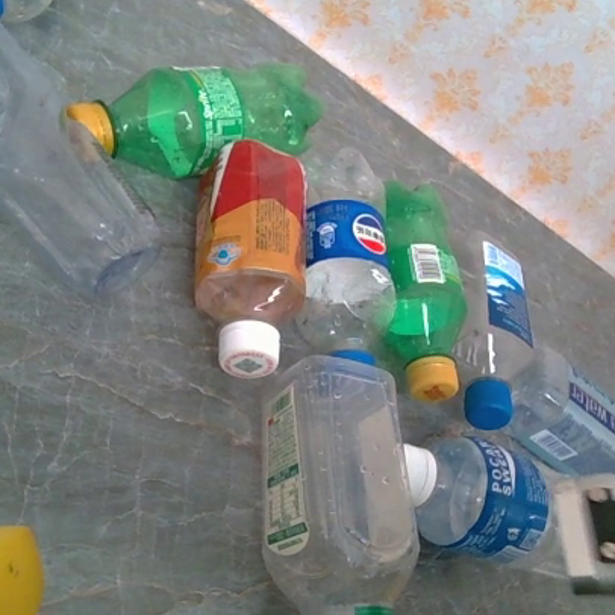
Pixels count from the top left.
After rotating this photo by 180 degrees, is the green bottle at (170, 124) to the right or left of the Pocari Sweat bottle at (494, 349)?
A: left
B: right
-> B
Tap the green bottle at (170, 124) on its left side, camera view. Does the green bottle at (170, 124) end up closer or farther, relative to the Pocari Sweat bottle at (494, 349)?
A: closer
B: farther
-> A
